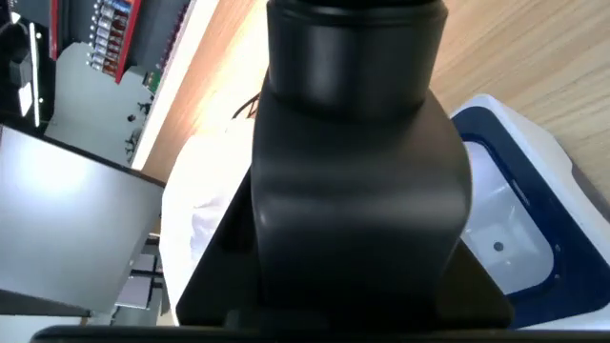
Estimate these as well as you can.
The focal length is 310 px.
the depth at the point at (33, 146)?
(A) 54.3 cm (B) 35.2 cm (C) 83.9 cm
(A)
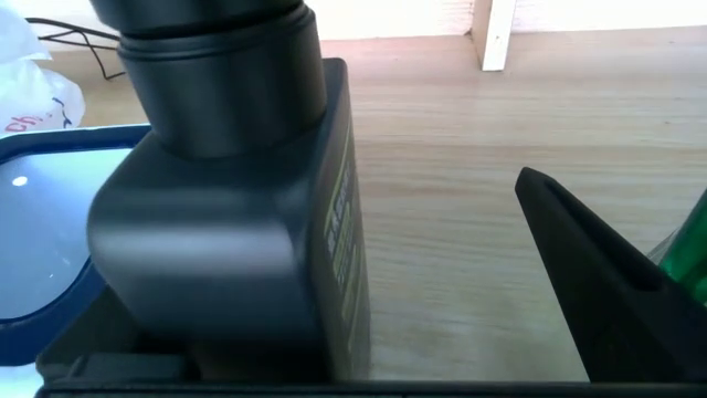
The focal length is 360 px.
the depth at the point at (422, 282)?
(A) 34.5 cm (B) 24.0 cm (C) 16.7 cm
(C)
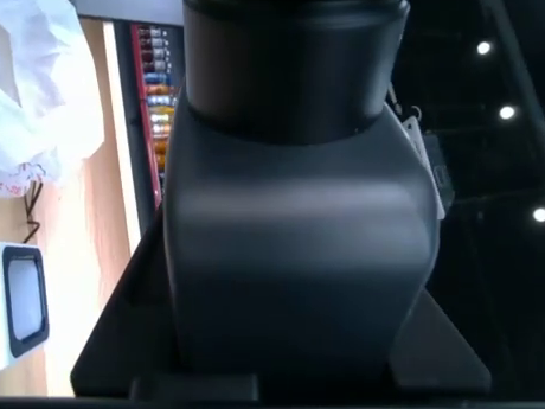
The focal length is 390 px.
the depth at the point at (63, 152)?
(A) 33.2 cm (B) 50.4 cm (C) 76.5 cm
(B)
